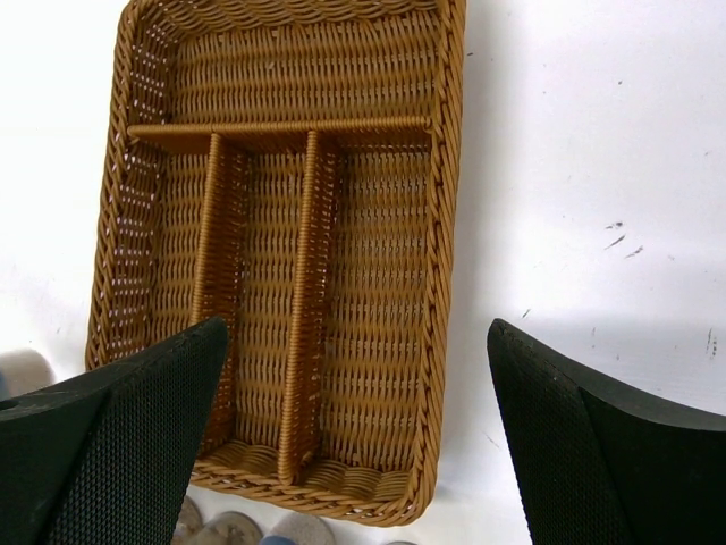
Query: How far must the fingertips go to be at the empty basket located at <284, 261>? Round it. Reply in plain English.
Result: Distance from the fingertips to the empty basket located at <284, 261>: 0.24 m.
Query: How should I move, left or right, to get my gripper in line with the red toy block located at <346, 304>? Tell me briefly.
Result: I don't see a red toy block.
